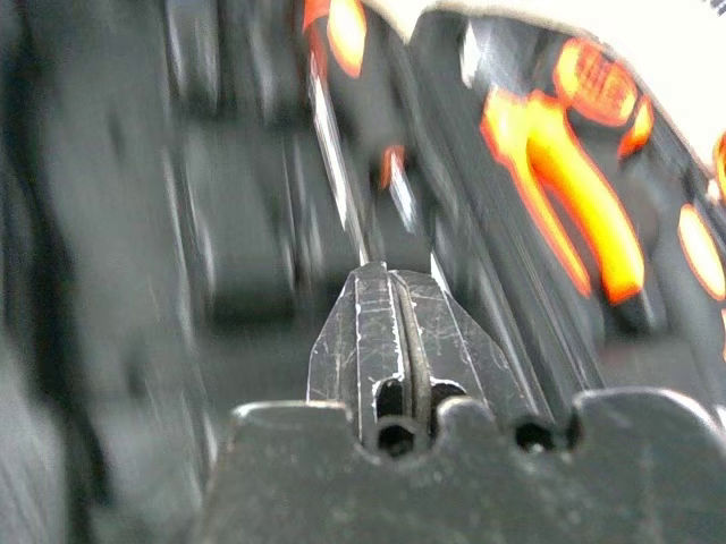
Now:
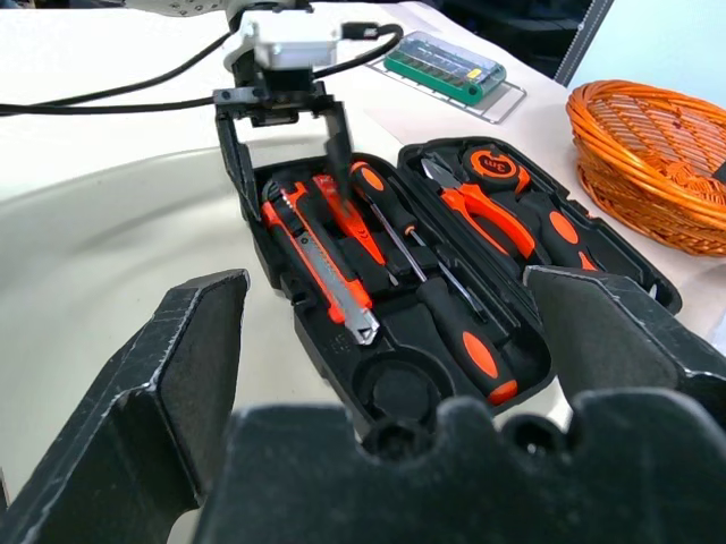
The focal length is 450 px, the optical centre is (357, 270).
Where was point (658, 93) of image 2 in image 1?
out of view
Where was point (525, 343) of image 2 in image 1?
out of view
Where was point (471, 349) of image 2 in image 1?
out of view
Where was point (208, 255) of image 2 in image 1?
out of view
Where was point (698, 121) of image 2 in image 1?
out of view
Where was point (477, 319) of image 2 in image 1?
hidden
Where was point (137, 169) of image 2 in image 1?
out of view
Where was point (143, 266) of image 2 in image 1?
out of view
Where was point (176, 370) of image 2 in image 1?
on the gripper
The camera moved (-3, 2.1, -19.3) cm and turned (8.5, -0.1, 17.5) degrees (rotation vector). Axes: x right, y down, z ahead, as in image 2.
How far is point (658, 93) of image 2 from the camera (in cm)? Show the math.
In image 1: out of view, so can't triangulate
Depth ~ 48.4 cm
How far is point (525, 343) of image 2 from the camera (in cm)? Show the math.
In image 1: out of view, so can't triangulate
Depth ~ 28.6 cm
